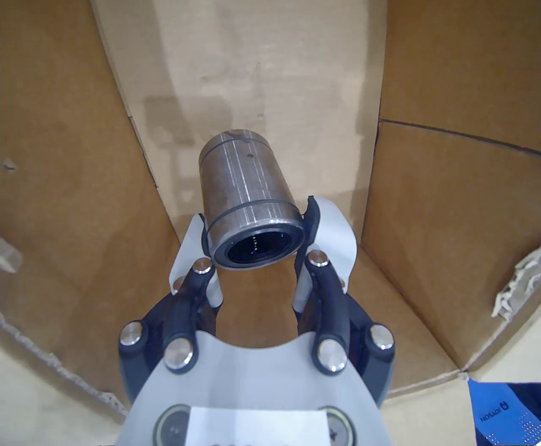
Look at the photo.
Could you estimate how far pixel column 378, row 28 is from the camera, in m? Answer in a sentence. The estimated depth of pixel column 378, row 28 from the camera is 0.147m.
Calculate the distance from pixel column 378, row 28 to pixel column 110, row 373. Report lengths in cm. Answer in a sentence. The real-world distance between pixel column 378, row 28 and pixel column 110, row 373 is approximately 29.6cm.
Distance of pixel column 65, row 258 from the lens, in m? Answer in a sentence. Looking through the camera, pixel column 65, row 258 is about 0.089m away.
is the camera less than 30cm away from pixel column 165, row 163 yes
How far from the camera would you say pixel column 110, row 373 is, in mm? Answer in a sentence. In this image, the depth of pixel column 110, row 373 is roughly 101mm.
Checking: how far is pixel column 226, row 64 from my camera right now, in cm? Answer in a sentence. The camera is separated from pixel column 226, row 64 by 15.1cm.
